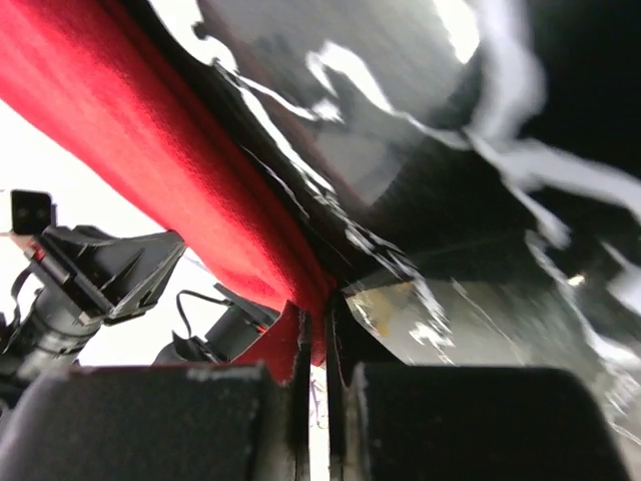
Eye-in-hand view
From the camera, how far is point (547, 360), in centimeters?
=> about 7.9 cm
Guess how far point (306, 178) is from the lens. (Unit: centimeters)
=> about 8.9 cm
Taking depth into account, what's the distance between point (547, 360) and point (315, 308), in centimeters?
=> about 6.3 cm
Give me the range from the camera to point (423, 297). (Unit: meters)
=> about 0.097 m
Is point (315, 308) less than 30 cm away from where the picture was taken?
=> yes
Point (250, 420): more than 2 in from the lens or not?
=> no
